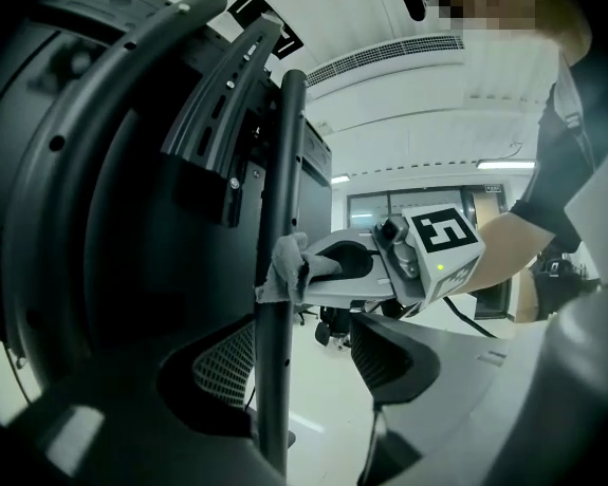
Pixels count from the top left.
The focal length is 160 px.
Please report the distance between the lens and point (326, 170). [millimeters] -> It's roughly 404mm from the lens.
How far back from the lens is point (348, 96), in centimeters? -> I'd estimate 114.0cm.
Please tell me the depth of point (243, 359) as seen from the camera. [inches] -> Estimated at 3.0in.
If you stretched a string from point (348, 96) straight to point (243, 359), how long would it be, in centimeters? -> Somewhere around 184.5cm.
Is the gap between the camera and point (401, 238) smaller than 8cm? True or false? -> False
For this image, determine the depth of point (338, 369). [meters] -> Looks like 1.422m.
